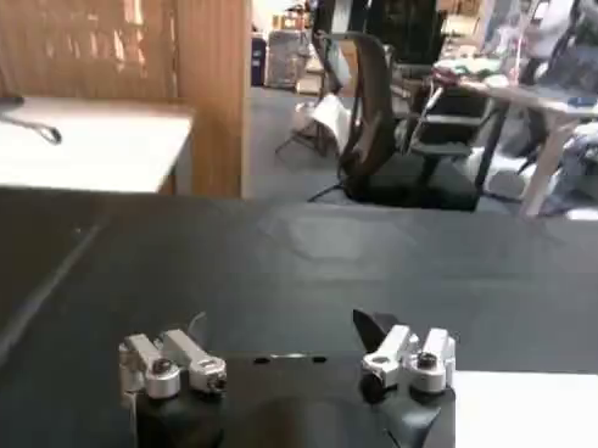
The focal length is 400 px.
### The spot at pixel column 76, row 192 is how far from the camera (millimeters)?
about 518 mm

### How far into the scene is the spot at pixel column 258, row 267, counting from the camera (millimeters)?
about 409 mm

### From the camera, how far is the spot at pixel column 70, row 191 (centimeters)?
about 52.1 cm

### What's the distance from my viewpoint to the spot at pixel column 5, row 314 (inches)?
about 12.2 in

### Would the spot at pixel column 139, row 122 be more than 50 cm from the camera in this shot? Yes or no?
yes

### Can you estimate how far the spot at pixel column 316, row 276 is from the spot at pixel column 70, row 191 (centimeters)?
about 36.2 cm

